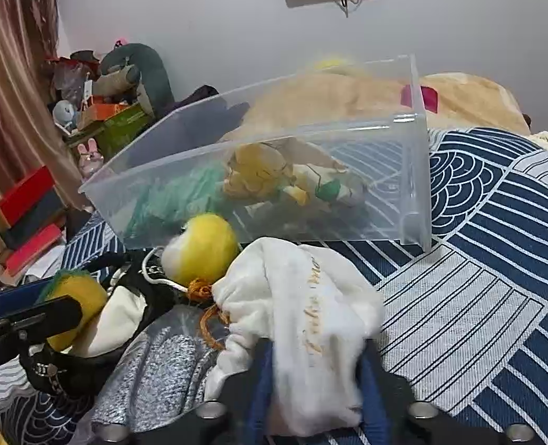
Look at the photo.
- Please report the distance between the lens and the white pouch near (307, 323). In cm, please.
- It's about 10.5cm away.
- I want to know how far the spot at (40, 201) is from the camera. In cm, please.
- I'd estimate 97.9cm.
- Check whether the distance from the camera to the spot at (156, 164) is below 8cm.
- No.
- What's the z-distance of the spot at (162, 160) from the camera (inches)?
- About 7.3in from the camera.
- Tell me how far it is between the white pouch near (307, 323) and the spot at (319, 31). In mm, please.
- Roughly 1516mm.
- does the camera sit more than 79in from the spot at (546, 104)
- No.
